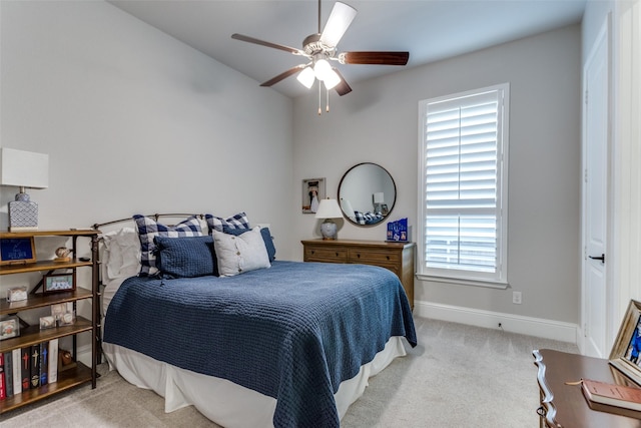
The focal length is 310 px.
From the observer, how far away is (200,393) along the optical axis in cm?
181

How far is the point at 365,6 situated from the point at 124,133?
2.35 metres

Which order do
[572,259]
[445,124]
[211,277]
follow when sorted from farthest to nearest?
1. [445,124]
2. [572,259]
3. [211,277]

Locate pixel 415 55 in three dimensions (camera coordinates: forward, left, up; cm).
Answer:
(342, -105, 175)

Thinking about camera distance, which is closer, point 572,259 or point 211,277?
point 211,277

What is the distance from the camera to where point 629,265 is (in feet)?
5.06

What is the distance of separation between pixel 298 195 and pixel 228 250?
2309 mm

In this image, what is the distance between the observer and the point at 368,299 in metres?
2.07

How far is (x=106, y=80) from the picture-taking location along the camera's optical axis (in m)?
2.59

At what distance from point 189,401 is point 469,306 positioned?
2.88 metres

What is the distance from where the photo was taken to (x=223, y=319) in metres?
1.66

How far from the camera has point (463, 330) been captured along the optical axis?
324 cm

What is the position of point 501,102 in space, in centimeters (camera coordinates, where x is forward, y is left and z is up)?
(321, -188, 116)

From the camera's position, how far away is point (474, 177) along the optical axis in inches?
131

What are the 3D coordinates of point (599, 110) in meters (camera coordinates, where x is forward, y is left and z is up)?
(2.17, -1.96, 0.73)

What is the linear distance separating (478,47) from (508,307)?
2.75 metres

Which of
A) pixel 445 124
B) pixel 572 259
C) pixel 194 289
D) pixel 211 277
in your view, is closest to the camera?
pixel 194 289

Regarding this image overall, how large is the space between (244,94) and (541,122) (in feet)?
10.8

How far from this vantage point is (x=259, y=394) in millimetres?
1573

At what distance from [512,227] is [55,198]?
4038 millimetres

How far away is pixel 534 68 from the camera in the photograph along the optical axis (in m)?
3.08

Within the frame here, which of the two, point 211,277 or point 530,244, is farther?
point 530,244

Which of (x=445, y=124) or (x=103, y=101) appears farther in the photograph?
(x=445, y=124)
